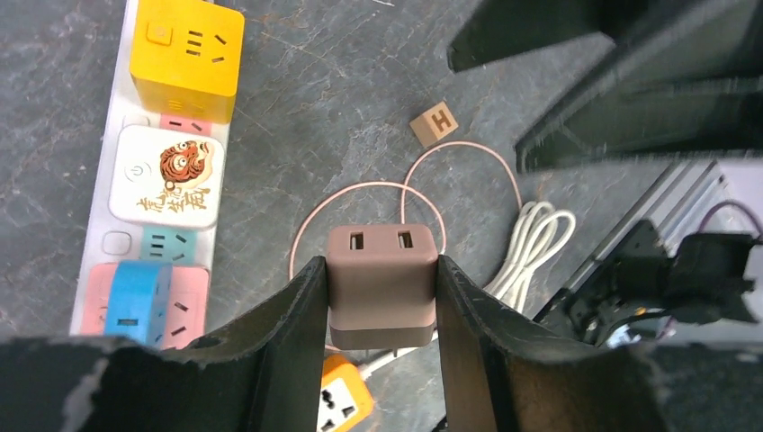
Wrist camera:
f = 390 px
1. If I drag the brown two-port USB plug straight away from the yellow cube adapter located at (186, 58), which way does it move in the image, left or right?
right
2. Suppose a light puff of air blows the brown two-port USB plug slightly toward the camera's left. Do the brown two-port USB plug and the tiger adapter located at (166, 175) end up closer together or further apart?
closer together
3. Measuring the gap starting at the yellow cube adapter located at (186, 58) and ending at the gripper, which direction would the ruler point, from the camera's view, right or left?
right
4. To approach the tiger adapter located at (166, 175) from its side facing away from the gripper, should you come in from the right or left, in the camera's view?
left
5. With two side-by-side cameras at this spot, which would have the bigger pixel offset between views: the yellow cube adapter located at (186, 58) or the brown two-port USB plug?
the brown two-port USB plug
